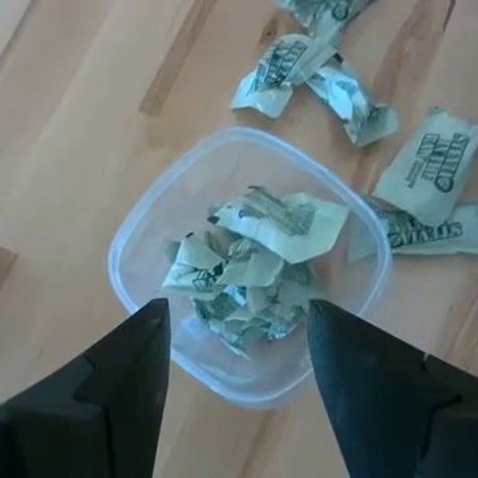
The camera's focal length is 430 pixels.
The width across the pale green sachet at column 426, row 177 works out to 30 mm.
